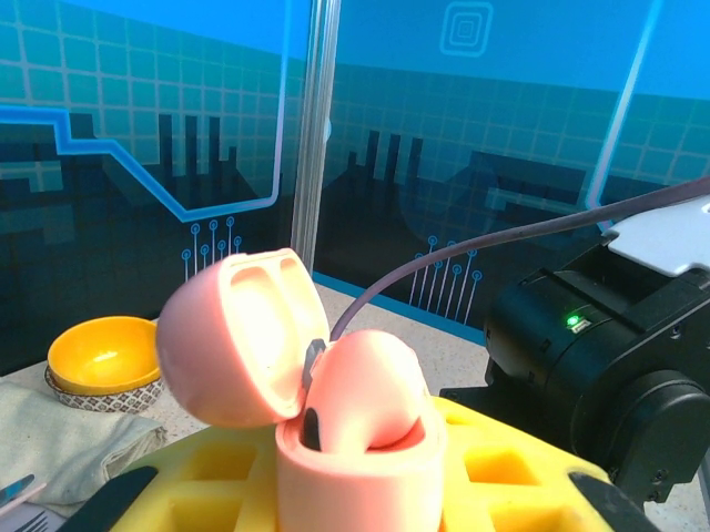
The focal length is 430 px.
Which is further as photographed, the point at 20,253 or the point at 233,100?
the point at 233,100

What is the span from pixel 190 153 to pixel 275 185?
20.5 cm

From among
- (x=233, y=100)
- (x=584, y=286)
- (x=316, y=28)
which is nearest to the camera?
(x=584, y=286)

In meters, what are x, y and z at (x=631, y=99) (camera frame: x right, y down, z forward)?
(0.378, -0.227, 0.583)

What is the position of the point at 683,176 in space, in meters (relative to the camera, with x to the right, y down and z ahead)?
(0.442, -0.119, 0.574)

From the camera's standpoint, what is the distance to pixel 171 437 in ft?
1.433

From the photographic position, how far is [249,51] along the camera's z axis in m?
0.672

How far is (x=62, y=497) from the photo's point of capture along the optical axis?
0.342 metres

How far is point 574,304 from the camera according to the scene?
16.8 cm

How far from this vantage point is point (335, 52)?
78.4 cm

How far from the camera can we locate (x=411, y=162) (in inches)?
30.15

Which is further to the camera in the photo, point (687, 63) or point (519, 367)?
point (687, 63)

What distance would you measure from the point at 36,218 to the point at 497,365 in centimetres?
51.7

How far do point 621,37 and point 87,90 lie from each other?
67.8cm

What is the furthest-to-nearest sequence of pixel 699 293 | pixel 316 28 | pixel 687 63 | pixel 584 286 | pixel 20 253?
pixel 316 28 > pixel 687 63 > pixel 20 253 > pixel 584 286 > pixel 699 293

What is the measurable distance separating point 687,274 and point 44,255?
59.4 centimetres

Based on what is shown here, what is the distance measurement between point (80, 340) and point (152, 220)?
215 mm

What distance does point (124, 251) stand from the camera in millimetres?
586

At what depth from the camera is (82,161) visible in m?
0.508

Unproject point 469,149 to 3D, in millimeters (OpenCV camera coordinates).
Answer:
(189, -191, 708)

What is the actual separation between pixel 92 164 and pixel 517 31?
0.612 metres

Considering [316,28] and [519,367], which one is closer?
[519,367]

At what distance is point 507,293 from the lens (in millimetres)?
196
